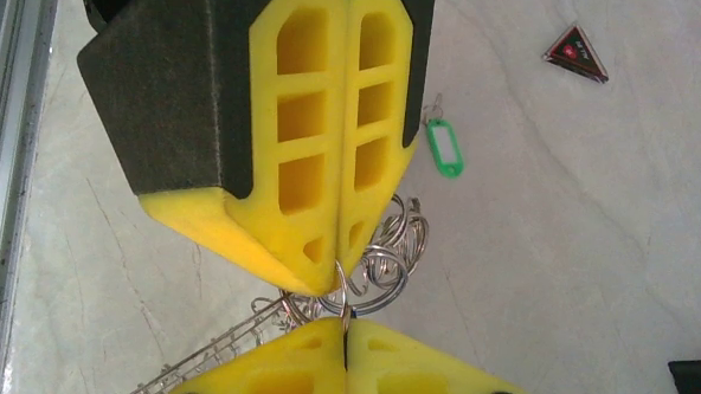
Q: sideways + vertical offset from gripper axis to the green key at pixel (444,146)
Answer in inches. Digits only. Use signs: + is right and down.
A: [+3.1, +2.6]
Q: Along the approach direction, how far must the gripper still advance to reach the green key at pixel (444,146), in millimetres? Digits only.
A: 258
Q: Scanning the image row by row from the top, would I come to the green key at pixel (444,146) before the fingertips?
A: yes
